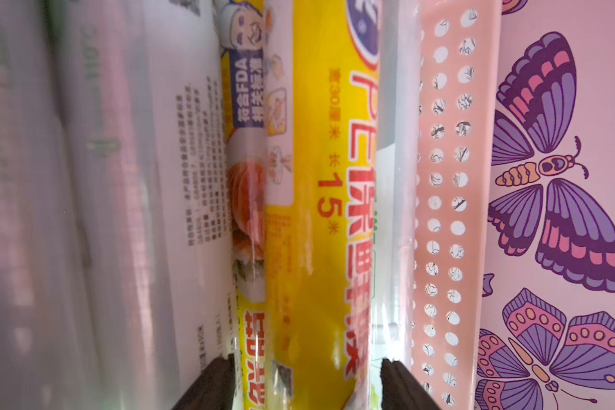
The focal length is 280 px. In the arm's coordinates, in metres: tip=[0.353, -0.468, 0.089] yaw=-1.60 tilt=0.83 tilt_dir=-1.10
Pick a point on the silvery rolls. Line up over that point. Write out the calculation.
Silvery rolls: at (14, 232)
Going straight down, the gripper lands at: (309, 374)
Offset right in the picture ≈ -0.068 m
Offset up in the picture ≈ 0.051 m
Picture right, in the arm's axes = (cos(yaw), sin(yaw)) = (cos(-1.60), sin(-1.60)) = (-0.029, -1.000)
Picture up, in the arm's axes = (-sin(yaw), cos(yaw)) = (1.000, -0.029)
Move = offset right × picture right + offset up × picture up = -0.068 × (-0.029, -1.000) + 0.051 × (1.000, -0.029) = (0.053, 0.067) m
New position = tip + move = (0.353, -0.468) + (0.053, 0.067) = (0.406, -0.401) m
Distance to move = √(0.053² + 0.067²) = 0.085 m
Lined up already (within 0.02 m)? 0.085 ≥ 0.02, so no
